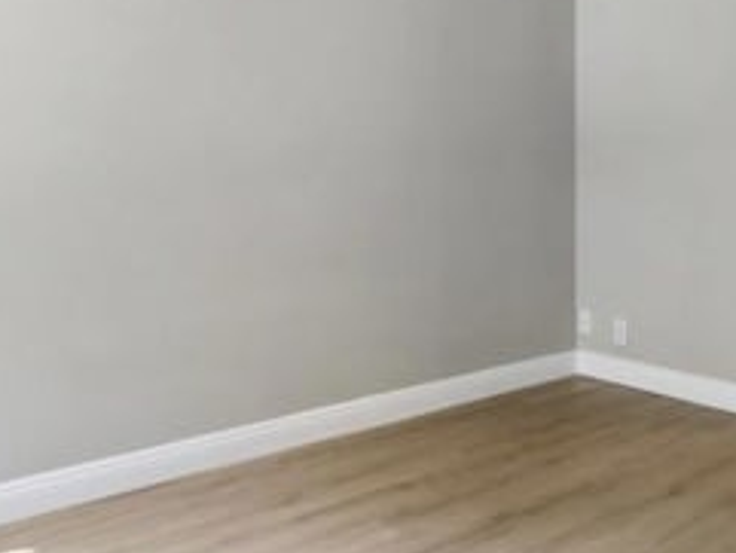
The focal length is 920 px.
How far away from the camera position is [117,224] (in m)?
3.62

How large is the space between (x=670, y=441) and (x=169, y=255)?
214 centimetres

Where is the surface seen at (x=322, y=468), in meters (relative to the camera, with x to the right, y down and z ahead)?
(-0.14, 0.73, 3.83)

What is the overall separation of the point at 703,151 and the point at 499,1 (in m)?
1.28

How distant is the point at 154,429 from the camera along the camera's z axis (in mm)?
3784

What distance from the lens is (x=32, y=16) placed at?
3383mm

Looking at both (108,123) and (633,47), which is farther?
(633,47)

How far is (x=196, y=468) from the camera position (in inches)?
152

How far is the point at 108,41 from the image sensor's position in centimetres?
353

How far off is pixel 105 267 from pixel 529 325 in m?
2.14

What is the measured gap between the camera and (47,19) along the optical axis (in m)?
3.41

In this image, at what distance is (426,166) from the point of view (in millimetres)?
4357

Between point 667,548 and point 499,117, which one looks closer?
point 667,548

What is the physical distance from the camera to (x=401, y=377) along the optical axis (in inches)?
173

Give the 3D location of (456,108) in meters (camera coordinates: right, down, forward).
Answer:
(0.43, -0.81, 4.43)

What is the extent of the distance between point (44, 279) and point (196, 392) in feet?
2.33

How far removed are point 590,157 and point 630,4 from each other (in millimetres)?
845

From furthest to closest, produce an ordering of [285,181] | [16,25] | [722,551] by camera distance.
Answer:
[285,181]
[16,25]
[722,551]

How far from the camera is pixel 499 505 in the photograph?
10.9 ft

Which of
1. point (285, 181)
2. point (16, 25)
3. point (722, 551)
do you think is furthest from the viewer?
point (285, 181)

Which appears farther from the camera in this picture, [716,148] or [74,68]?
[716,148]

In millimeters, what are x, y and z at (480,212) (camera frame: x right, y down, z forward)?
(572, -320, 4577)

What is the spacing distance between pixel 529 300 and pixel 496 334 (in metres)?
0.28
